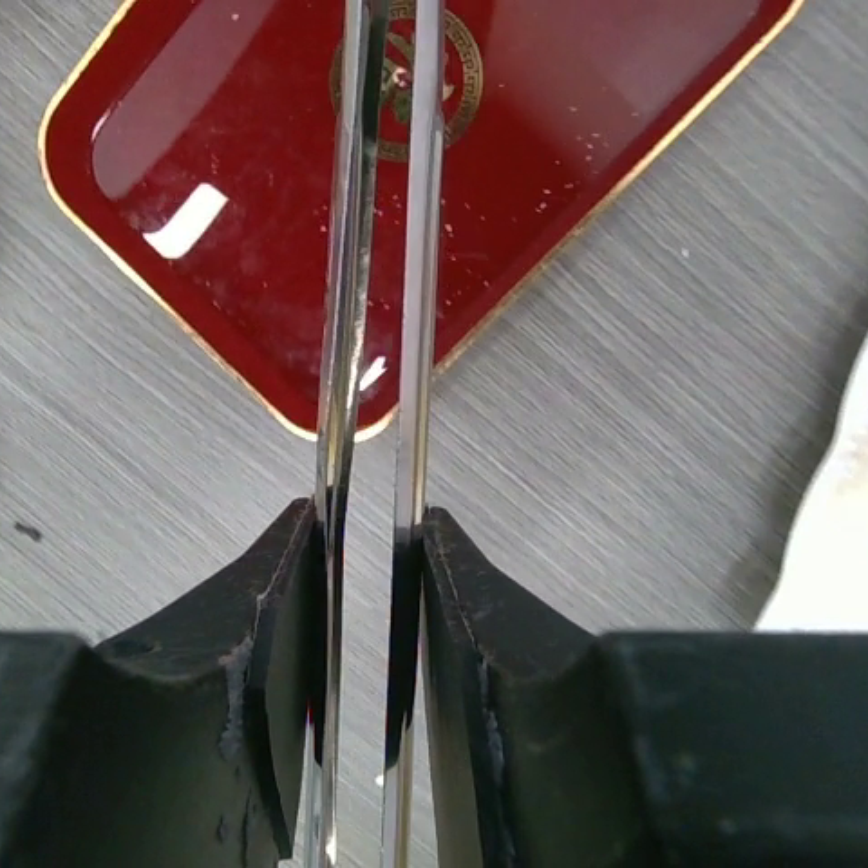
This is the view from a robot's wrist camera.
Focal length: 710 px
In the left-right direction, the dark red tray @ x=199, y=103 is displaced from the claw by 6.6 cm to the left.
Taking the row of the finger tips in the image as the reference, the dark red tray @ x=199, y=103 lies above it.
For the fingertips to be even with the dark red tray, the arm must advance 18.1 cm.
